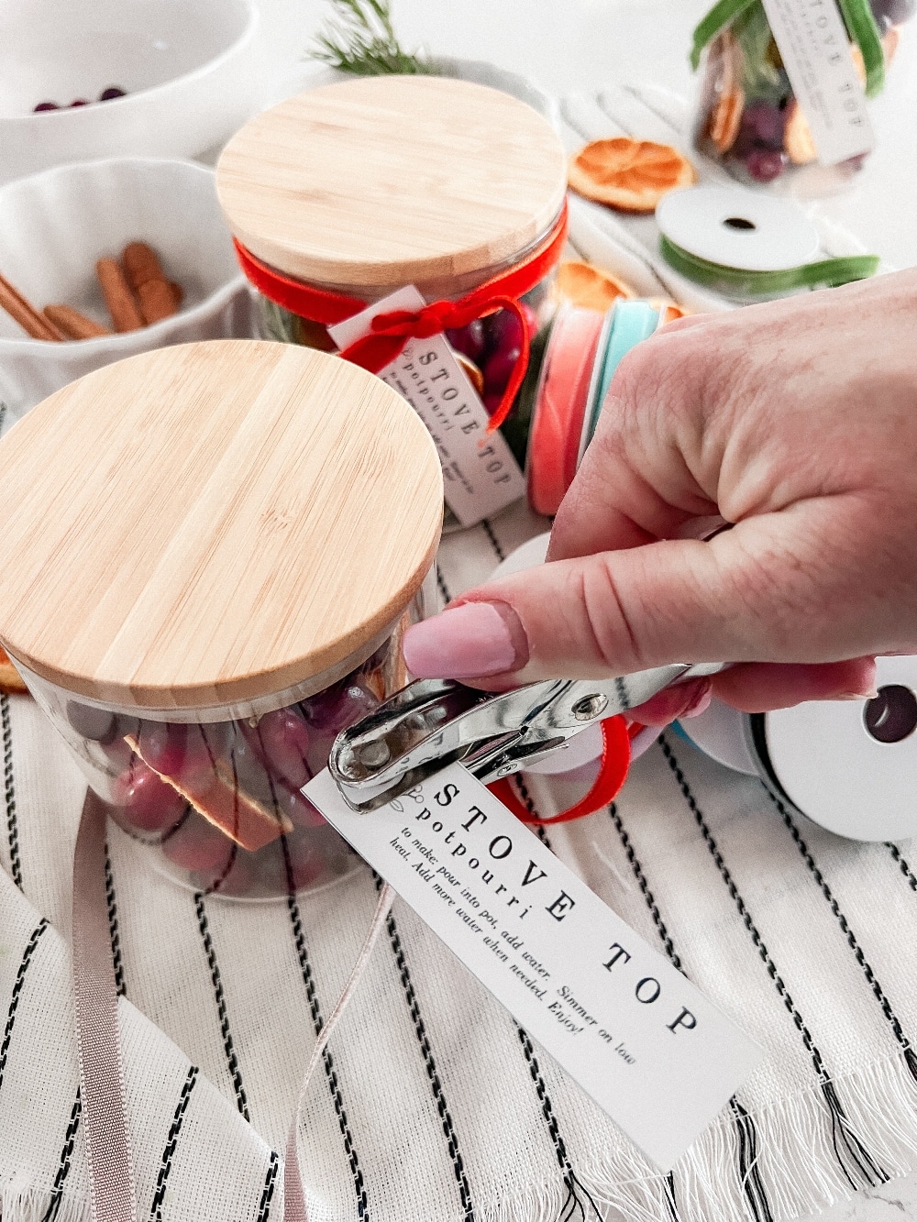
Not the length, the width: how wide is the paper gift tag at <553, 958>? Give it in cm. Somewhere near 2.6 centimetres.
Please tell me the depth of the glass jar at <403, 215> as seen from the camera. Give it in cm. I'd estimate 32.3 centimetres.
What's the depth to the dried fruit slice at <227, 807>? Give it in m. 0.292 metres or so.
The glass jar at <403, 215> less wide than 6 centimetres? No
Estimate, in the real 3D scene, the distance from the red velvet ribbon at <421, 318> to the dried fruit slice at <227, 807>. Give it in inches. 5.2 inches or so.
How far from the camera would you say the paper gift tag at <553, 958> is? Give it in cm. The camera is 22.8 centimetres from the paper gift tag at <553, 958>.
